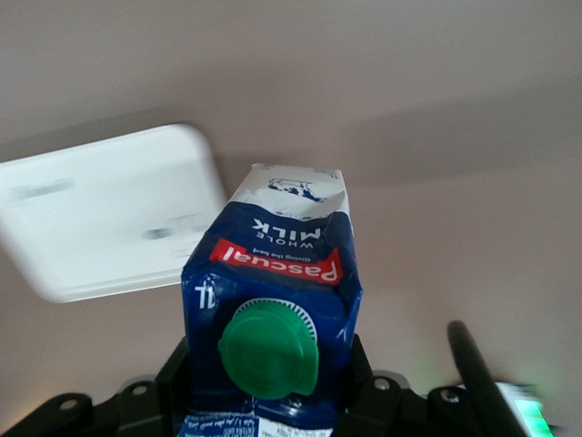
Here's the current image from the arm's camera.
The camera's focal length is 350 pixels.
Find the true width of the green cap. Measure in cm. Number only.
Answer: 3.2
